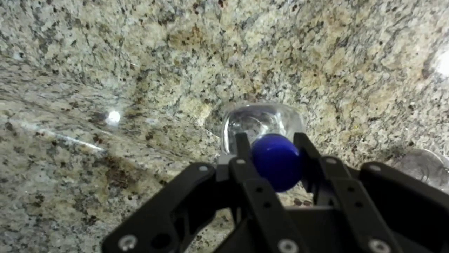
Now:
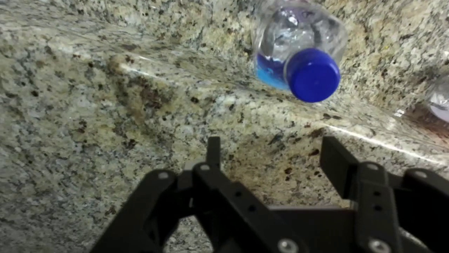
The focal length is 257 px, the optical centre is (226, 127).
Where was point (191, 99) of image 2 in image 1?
[160, 181]
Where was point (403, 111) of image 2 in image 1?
hidden
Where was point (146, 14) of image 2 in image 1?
[124, 79]
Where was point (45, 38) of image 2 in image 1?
[7, 114]
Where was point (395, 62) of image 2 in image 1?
[364, 140]
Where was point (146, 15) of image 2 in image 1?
[123, 80]
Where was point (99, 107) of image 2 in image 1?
[59, 183]
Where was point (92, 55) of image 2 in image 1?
[57, 133]
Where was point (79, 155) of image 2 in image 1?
[32, 228]
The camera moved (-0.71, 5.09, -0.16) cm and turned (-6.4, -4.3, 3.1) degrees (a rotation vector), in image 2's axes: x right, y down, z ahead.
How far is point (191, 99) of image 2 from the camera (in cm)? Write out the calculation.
Same point in image 1: (160, 181)
Lens distortion: small
With the camera's turn undone = (160, 181) rotated by (6.4, 4.3, -3.1) degrees = (183, 154)
Shift in y = 154 - 99 = 55 px
Pixels from centre = 154 - 127 = 27 px
Depth = (focal length * move down - pixels from centre * move ahead) / shift = (257 * 5.09 - 27 * (-0.16)) / 55 = (1308.13 - (-4.32)) / 55 = 1312.45 / 55 = 23.9 cm
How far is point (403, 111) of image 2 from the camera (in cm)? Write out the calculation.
Same point in image 1: hidden, so can't triangulate
Depth by eye: about 35.3 cm
